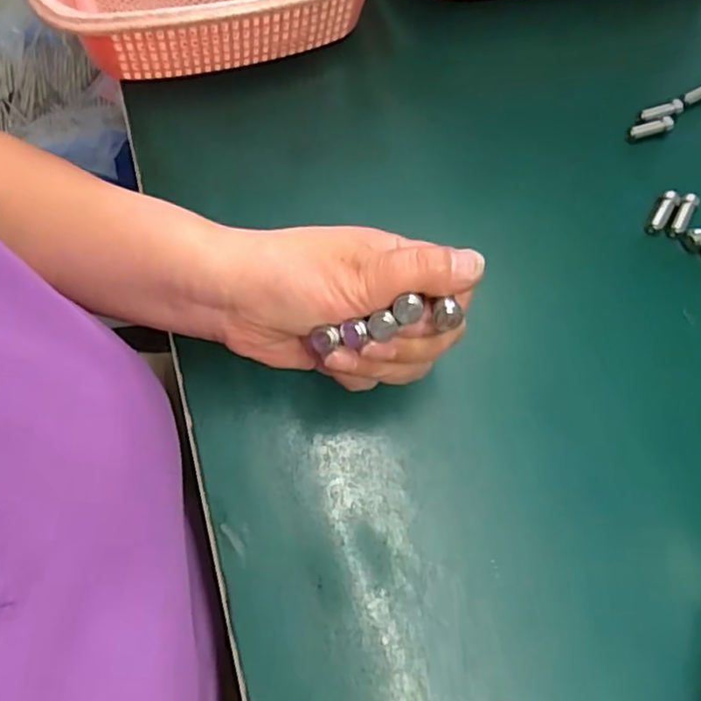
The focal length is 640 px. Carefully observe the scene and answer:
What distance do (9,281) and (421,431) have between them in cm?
20.0

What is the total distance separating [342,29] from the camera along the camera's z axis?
1.278ft

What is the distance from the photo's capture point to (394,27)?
1.412 ft

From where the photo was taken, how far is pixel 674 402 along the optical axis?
34.5 centimetres

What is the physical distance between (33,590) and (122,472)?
4.9 centimetres

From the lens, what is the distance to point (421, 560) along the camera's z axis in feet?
1.03

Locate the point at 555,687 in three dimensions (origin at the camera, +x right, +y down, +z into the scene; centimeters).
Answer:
(8.7, 14.2, 30.4)

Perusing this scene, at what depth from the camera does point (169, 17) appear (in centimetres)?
31.0

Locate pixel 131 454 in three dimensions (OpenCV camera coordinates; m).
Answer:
(-0.086, 0.038, 0.253)

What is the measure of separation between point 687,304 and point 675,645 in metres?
0.17

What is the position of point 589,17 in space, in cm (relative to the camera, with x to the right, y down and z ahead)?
(16.7, -23.7, 43.7)

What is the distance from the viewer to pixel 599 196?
392mm

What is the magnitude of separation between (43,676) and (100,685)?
20 mm

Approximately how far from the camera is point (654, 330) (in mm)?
358

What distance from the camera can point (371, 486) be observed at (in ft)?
1.04

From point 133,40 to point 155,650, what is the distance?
0.30 m

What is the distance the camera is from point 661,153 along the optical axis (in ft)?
1.28

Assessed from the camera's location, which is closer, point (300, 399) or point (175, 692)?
point (175, 692)

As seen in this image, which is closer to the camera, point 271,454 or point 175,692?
point 175,692
